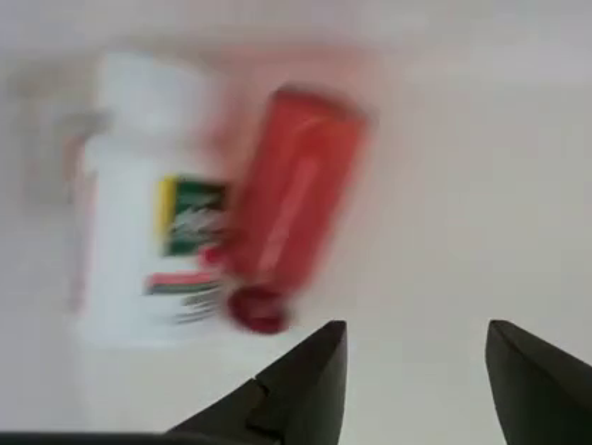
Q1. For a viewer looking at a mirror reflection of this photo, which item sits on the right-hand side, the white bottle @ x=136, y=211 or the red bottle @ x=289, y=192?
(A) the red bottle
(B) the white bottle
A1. (B)

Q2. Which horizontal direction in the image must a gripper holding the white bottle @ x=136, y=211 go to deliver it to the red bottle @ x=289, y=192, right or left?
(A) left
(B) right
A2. (B)

